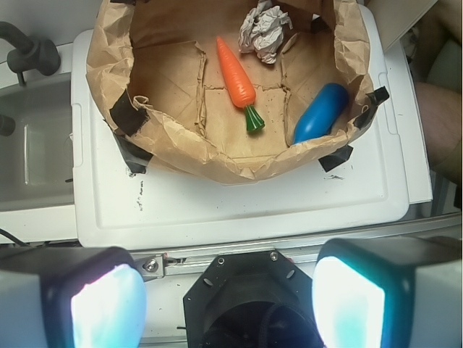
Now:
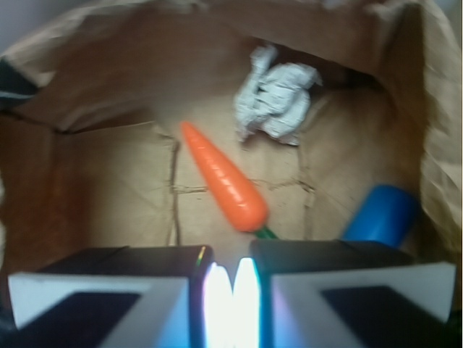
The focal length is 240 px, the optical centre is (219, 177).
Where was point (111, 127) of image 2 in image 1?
[163, 47]
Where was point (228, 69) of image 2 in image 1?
[241, 15]
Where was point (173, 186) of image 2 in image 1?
[203, 84]
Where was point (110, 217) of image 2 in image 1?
[159, 102]
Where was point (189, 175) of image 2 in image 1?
[213, 79]
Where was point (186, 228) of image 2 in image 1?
[209, 110]
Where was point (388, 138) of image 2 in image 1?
[333, 61]
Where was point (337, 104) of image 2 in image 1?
[305, 41]
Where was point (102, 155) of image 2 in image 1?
[156, 63]
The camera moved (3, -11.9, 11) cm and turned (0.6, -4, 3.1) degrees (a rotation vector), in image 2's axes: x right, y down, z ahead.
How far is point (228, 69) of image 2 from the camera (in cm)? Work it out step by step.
Match in image 1: (241, 15)
Lens distortion: too large to triangulate
Depth by eye ≈ 18.0 cm
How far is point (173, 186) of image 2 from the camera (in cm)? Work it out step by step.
Match in image 1: (203, 84)
Lens distortion: small
With the camera's turn undone = (203, 84) rotated by (-0.6, 4, -3.1) degrees = (215, 88)
Shift in y = 88 − 186 = -98 px
Pixels from centre = 88 − 177 = -89 px
Depth = (focal length × move down − pixels from centre × move ahead) / shift = (240 × (-11.9) − (-89) × 11) / (-98) = (-2856 − (-979)) / (-98) = -1877 / (-98) = 19.2 cm
